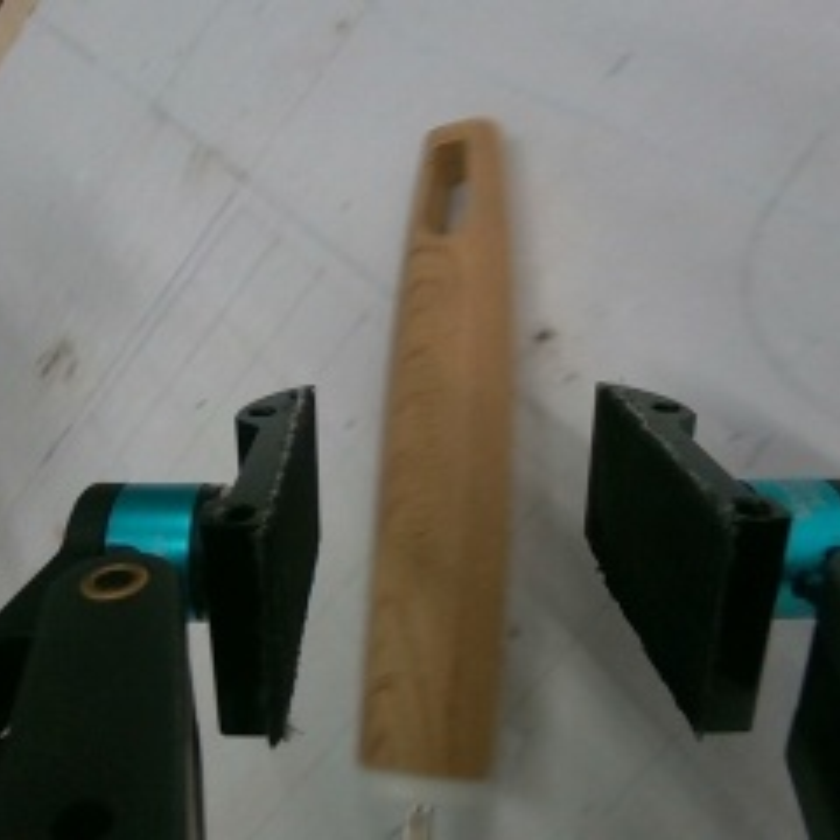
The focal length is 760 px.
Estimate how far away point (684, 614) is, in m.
0.074
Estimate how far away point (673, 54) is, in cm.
14.2
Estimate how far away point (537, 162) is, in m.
0.153
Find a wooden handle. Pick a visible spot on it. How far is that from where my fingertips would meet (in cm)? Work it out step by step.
Where the fingertips would meet: at (437, 463), depth: about 11.2 cm
Wooden handle: at (435, 610), depth: about 12.2 cm
Forward = object depth - fingertip depth = 12.2 - 11.2 = 1.0 cm
Right of the fingertips: about 0.1 cm
Down from the fingertips: about 2.4 cm
Total distance = sqrt(forward^2 + right^2 + down^2) = sqrt(1.0^2 + 0.1^2 + 2.4^2) = 2.6 cm
